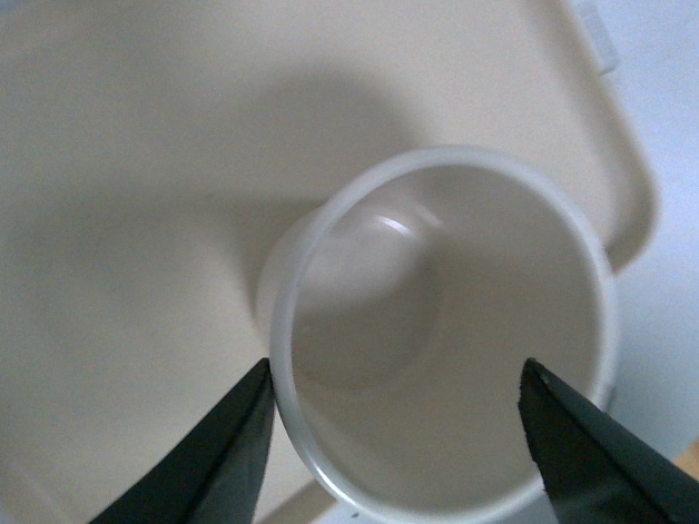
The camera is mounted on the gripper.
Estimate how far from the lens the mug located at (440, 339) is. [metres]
0.184 m
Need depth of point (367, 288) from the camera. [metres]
0.182 m
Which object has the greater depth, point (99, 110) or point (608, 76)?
point (608, 76)
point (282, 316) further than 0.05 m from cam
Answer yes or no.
yes
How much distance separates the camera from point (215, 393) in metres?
0.170 m
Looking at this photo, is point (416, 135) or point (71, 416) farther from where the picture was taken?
point (416, 135)
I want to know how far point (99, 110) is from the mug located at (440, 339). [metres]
0.157 m
